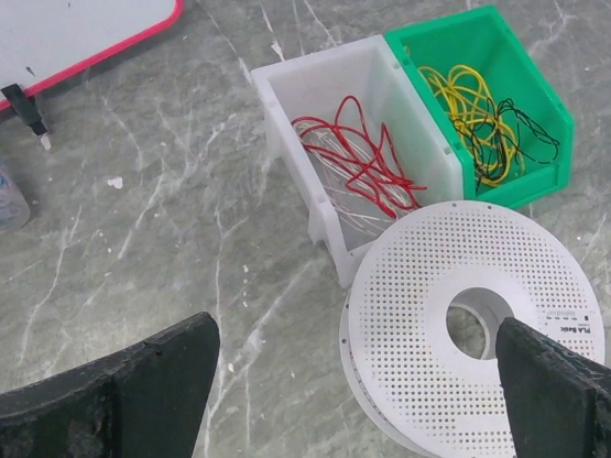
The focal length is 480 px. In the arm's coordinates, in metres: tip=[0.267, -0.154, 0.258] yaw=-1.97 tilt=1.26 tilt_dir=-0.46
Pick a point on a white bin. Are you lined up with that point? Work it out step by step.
White bin: at (303, 85)
Going straight down, the gripper lands at: (311, 400)
Offset right in the image: about -0.026 m
Offset up in the image: about 0.257 m
Image right, in the arm's axes = (cos(yaw), sin(yaw)) = (cos(-1.97), sin(-1.97)) = (-0.389, -0.921)
Image up, in the arm's axes = (-sin(yaw), cos(yaw)) = (0.921, -0.389)
Move = offset right * image right + offset up * image up = -0.026 * (-0.389, -0.921) + 0.257 * (0.921, -0.389) = (0.247, -0.076) m
Target = tip + move = (0.267, -0.154) + (0.247, -0.076) = (0.514, -0.230) m
Distance to move = sqrt(0.247^2 + (-0.076)^2) = 0.258 m
Lined up (within 0.02 m)? 0.258 >= 0.02, so no
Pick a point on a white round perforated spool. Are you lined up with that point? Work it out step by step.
White round perforated spool: at (465, 253)
Going straight down, the gripper lands at: (311, 400)
Offset right in the image: about 0.107 m
Offset up in the image: about 0.106 m
Image right, in the arm's axes = (cos(yaw), sin(yaw)) = (cos(-1.97), sin(-1.97)) = (-0.389, -0.921)
Image up, in the arm's axes = (-sin(yaw), cos(yaw)) = (0.921, -0.389)
Move = offset right * image right + offset up * image up = 0.107 * (-0.389, -0.921) + 0.106 * (0.921, -0.389) = (0.056, -0.140) m
Target = tip + move = (0.267, -0.154) + (0.056, -0.140) = (0.323, -0.294) m
Distance to move = sqrt(0.056^2 + (-0.140)^2) = 0.151 m
Lined up (within 0.02 m)? 0.151 >= 0.02, so no
